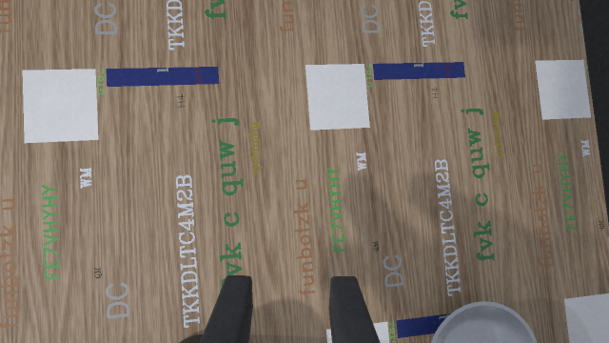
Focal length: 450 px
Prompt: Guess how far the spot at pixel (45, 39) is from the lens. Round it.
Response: 13 in.

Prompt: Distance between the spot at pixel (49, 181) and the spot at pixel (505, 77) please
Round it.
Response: 15 in.

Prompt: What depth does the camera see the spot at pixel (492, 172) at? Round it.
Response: 15 in.

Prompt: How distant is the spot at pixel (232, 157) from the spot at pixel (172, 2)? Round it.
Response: 5 in.

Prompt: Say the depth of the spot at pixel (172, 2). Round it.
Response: 14 in.

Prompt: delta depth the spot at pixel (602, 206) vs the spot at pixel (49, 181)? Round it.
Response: 3 in.

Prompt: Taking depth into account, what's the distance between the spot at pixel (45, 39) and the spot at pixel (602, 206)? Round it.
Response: 19 in.

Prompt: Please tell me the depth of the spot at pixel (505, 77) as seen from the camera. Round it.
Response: 15 in.

